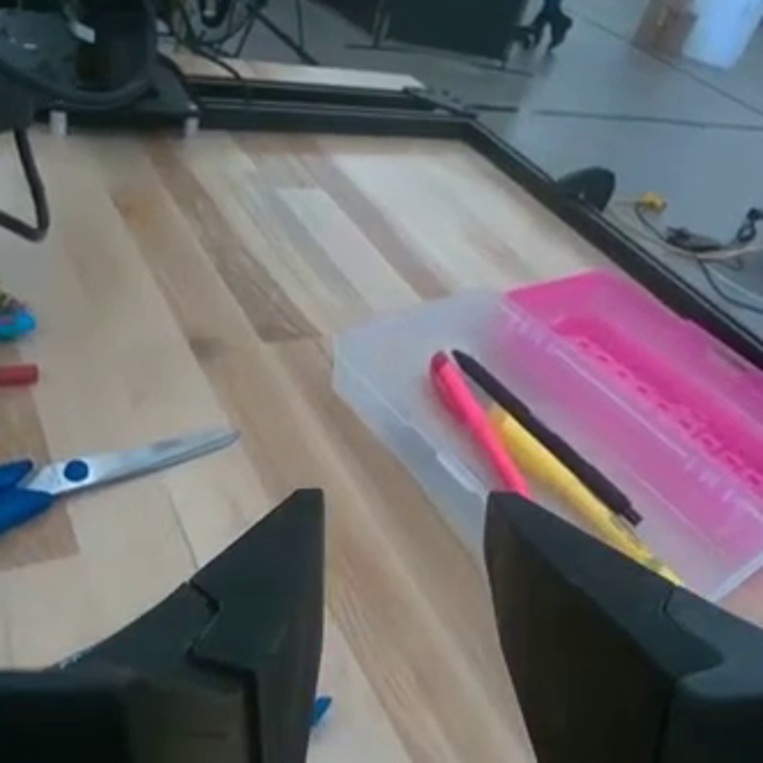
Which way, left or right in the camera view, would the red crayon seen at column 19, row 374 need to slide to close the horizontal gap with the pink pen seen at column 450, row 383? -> Right
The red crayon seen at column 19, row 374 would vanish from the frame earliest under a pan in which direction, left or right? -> Right
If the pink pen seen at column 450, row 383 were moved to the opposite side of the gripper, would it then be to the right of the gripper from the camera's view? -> No
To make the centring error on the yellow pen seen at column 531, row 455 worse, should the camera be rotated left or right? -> Left
